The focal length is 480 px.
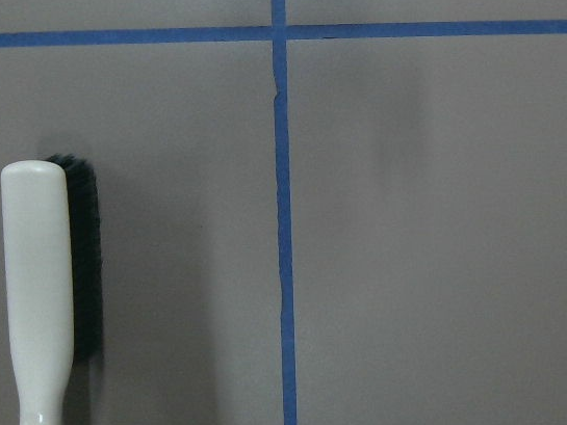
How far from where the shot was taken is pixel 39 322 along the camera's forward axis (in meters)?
0.306

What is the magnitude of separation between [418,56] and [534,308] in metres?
0.208

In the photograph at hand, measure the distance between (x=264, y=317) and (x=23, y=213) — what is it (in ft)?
0.577

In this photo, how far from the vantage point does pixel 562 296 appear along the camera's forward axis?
0.356 meters

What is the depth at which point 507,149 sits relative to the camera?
35.0 cm

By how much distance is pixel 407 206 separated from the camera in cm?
35.4

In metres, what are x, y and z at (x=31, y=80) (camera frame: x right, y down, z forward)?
(-0.180, -0.095, 0.352)

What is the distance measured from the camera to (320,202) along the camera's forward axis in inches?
13.97

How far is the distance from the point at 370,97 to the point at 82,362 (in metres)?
0.291

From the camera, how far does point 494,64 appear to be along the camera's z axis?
1.137ft

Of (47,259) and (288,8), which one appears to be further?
(288,8)

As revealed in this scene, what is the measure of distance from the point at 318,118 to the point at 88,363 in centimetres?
25.0

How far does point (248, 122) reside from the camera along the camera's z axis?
0.352 m

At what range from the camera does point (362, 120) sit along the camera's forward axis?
13.81 inches

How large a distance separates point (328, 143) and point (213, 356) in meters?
0.181

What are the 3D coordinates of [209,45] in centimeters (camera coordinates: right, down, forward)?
(-5.3, -12.0, 34.9)

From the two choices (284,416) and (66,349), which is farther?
(284,416)

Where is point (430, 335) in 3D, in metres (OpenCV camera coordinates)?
(0.111, 0.093, 0.359)

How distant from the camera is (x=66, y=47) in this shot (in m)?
0.351

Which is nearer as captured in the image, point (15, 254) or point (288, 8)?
point (15, 254)

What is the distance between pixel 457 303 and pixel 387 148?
5.07 inches
